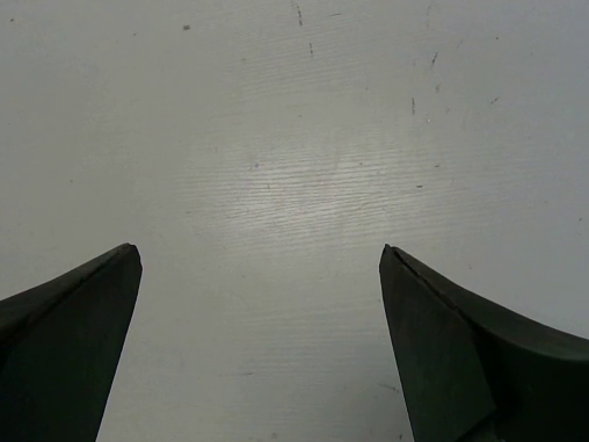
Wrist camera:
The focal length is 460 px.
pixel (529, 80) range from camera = 14.4 inches.
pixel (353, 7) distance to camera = 15.7 inches.
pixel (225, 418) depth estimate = 15.1 inches.
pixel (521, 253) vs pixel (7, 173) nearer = Pixel (521, 253).
